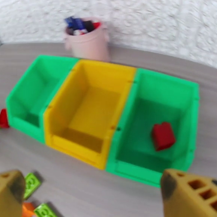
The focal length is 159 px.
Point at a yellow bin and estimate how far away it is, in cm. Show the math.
Position in the image: (107, 66)
Opposite edges: (69, 154), (100, 61)
Apparent size = √((100 - 69)² + (154 - 61)²) = 98 px
Real size ≈ 18.2 cm
Depth = focal length × real size / apparent size = 159 × 18.2 / 98 = 29.5 cm
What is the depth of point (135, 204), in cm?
21.9
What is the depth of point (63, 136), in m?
0.31
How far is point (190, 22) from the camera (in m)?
0.29
